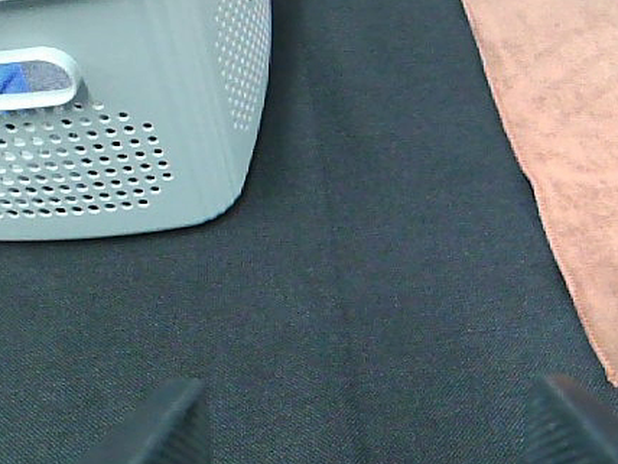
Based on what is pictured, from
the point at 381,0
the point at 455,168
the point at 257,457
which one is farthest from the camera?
the point at 381,0

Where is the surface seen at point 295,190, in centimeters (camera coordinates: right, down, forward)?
(-0.9, -2.8, 48.3)

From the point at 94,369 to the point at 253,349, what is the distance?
8.8cm

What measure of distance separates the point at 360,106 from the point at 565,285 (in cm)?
20.8

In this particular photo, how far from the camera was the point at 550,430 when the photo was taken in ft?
0.349

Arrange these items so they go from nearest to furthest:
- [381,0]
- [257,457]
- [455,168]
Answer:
1. [257,457]
2. [455,168]
3. [381,0]

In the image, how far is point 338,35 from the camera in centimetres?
59.4

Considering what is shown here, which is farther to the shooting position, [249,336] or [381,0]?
[381,0]

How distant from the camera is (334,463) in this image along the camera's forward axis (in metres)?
0.356

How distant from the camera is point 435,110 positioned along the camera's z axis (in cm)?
52.2

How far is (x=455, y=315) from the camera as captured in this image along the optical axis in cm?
40.5

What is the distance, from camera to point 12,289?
0.450 meters

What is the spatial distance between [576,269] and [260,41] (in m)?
0.264

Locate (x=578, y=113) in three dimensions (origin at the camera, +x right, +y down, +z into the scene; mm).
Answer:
(196, -86, 508)

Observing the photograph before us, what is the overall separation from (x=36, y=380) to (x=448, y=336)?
228 millimetres

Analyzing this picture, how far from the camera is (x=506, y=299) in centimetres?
41.0

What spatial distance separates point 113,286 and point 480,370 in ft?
0.735

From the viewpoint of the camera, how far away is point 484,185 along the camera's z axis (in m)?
0.469

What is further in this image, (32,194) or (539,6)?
(539,6)

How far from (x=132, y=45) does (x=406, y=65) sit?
0.265 metres

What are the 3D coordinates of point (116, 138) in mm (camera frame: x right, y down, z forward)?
(-104, -51, 397)

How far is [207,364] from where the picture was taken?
400 mm
